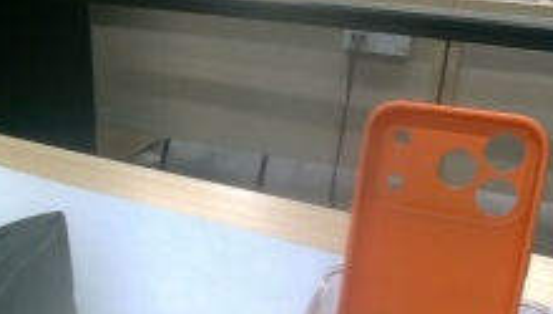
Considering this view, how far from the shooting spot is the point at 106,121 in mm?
1776

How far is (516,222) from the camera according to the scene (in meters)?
0.23

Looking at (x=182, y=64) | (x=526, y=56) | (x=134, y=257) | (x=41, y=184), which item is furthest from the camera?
(x=182, y=64)

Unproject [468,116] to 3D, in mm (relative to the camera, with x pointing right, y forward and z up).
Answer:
(81, 230, 17)

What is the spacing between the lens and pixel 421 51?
1370mm

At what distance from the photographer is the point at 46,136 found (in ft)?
4.85

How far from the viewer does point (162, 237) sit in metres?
0.40

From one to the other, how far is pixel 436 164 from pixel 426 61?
1.20 m

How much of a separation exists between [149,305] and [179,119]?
1.38 metres

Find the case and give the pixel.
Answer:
(438, 282)

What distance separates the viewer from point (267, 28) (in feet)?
4.85

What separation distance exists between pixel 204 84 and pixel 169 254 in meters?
1.26

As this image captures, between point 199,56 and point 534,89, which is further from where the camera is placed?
point 199,56

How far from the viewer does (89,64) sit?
1.36 metres

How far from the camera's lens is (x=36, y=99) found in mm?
1435

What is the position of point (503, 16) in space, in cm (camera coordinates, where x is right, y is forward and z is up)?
(43.4, 105.7, 26.7)

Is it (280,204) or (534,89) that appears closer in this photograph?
(280,204)

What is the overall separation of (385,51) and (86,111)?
0.78 meters
